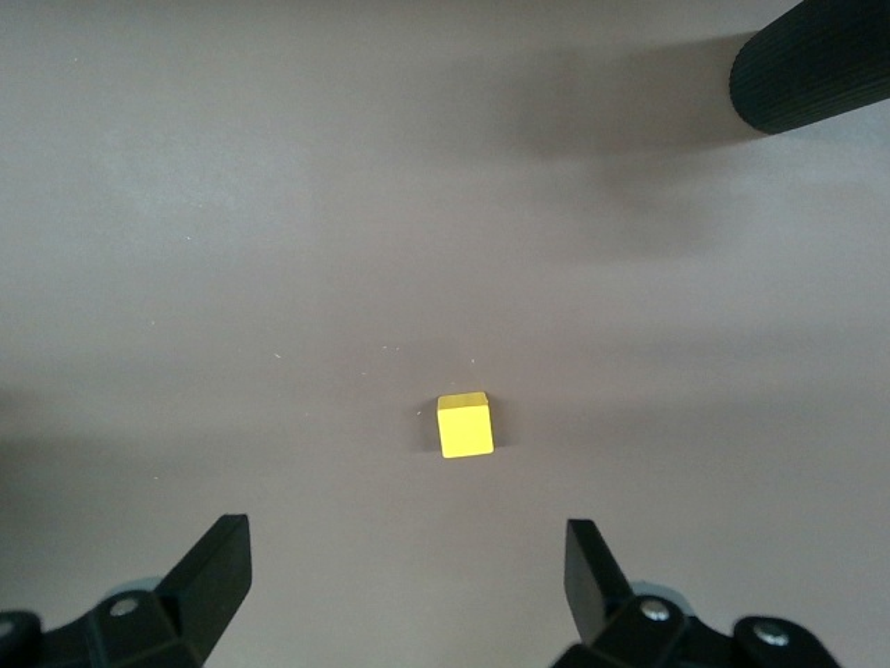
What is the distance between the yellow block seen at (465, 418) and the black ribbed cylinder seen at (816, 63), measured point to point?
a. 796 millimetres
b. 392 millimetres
b. 392 millimetres
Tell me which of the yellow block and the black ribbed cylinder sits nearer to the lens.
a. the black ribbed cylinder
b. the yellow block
a. the black ribbed cylinder
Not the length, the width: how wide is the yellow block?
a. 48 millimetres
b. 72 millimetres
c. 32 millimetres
a. 48 millimetres
